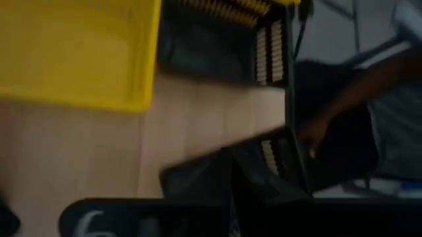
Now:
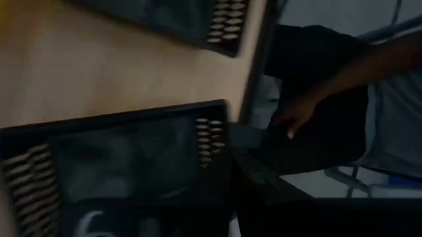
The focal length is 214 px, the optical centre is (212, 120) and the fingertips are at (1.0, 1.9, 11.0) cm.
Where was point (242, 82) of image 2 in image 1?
[282, 111]
